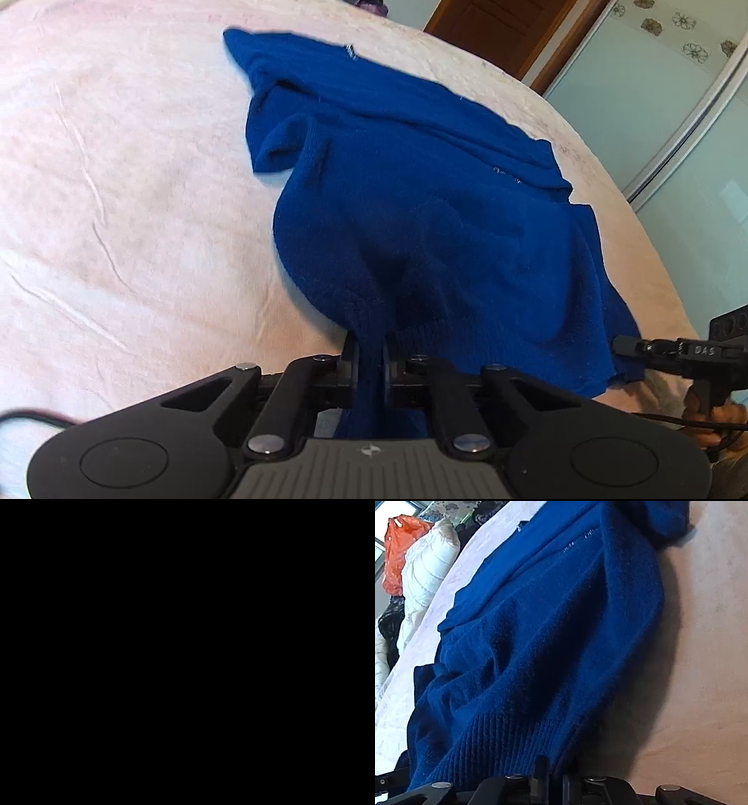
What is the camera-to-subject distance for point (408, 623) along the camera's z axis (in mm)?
1098

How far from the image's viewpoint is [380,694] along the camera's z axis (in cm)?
93.0

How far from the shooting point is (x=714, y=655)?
13.3 centimetres

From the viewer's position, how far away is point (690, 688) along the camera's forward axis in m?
0.13

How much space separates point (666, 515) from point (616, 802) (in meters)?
0.18

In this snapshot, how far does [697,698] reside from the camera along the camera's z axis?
128mm

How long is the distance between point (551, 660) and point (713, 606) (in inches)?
3.70

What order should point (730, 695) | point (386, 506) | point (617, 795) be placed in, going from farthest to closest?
point (386, 506) > point (730, 695) > point (617, 795)

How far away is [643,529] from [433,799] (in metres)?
0.20

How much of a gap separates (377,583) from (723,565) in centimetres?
269.5

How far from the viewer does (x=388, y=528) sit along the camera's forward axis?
1.49m

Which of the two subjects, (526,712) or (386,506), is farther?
(386,506)

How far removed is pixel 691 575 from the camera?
0.562ft

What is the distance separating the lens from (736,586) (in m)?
0.14

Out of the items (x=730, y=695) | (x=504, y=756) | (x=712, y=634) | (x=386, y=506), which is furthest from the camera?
(x=386, y=506)

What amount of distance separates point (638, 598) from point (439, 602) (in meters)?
0.78

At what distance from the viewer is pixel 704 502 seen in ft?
0.65

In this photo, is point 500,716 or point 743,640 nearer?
point 743,640

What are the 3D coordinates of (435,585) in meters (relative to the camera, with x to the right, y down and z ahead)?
(-0.431, -0.237, 1.094)

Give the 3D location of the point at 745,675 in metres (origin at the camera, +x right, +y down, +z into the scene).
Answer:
(0.070, 0.007, 0.116)

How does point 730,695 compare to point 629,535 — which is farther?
point 629,535

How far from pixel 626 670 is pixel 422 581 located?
1094mm

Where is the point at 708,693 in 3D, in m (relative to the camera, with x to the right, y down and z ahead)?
(0.058, 0.015, 0.125)
